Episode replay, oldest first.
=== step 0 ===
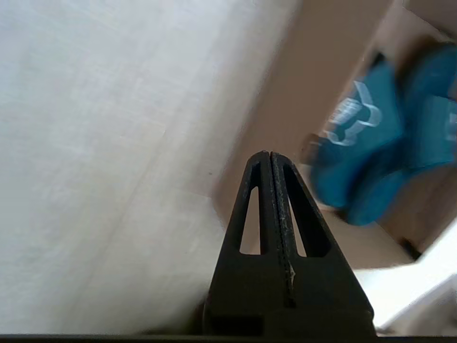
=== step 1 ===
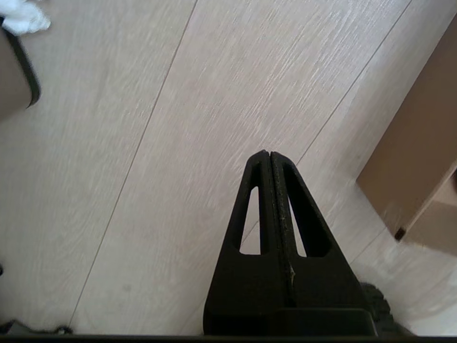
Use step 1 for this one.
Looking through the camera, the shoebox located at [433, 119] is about 30.8 cm away.
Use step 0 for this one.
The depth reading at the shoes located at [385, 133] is 34.9 cm.
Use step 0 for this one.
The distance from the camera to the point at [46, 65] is 24.0 cm.
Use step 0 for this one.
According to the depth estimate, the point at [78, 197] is 31.0 cm from the camera.
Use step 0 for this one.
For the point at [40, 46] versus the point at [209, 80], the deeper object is the point at [209, 80].
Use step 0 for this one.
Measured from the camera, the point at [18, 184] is 28.0 cm away.
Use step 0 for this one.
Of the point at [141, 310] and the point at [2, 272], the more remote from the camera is the point at [141, 310].
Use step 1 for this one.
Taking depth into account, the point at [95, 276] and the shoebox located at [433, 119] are 48.6 cm apart.
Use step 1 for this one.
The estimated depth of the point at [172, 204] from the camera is 40.1 cm.
